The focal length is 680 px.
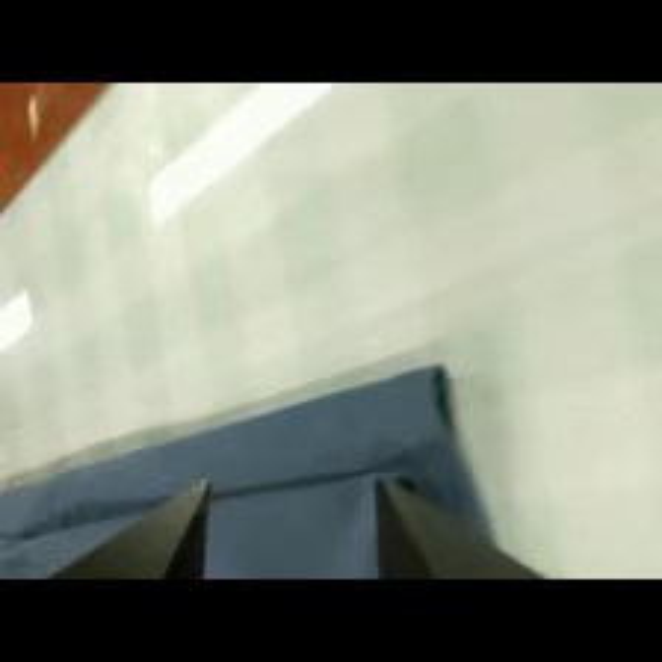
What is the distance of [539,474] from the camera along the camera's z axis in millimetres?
273

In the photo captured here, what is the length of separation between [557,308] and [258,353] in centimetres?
16.9

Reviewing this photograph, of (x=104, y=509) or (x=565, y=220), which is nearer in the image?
(x=565, y=220)

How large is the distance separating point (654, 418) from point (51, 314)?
447mm

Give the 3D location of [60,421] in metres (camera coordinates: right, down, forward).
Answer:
(-0.184, 0.043, 0.550)

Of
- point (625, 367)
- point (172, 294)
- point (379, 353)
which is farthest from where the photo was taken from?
point (172, 294)

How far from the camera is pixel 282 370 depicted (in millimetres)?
366

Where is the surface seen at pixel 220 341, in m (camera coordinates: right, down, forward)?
(-0.040, -0.016, 0.401)

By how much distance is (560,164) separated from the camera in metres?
0.25

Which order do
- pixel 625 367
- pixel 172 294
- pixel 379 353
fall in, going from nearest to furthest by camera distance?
1. pixel 625 367
2. pixel 379 353
3. pixel 172 294

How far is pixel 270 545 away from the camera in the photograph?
1.200ft

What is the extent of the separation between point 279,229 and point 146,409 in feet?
0.57

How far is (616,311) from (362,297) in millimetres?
115

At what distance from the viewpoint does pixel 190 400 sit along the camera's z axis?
0.43 meters

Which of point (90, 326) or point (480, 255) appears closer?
point (480, 255)

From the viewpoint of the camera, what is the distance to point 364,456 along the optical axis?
0.32 m

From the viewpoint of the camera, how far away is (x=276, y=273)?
0.36 metres

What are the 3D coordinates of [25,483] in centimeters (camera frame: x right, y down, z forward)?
(-23.4, 10.3, 60.5)

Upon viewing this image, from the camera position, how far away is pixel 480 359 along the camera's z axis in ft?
0.93

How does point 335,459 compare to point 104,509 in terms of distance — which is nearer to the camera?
point 335,459

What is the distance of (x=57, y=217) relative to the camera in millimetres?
526

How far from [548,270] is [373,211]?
3.43 inches

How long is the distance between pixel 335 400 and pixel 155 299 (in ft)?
0.55
